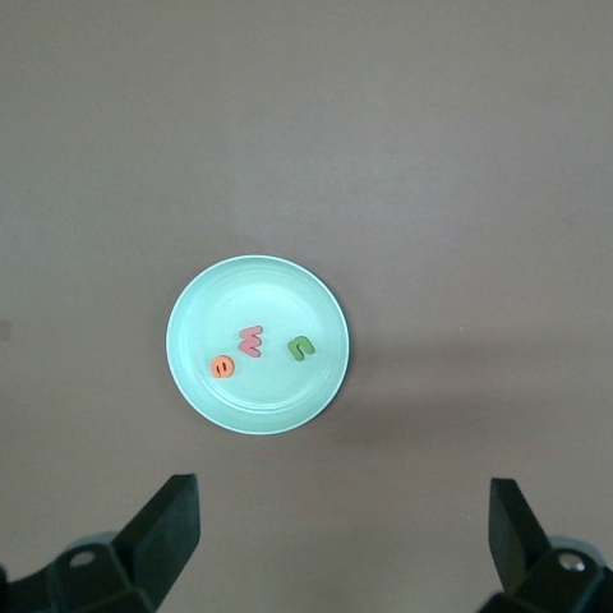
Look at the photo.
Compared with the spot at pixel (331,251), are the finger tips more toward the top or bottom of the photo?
bottom
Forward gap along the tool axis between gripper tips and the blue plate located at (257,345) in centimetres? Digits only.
38.9
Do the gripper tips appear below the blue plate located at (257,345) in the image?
yes
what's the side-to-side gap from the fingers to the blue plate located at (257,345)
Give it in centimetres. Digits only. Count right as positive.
-12.4
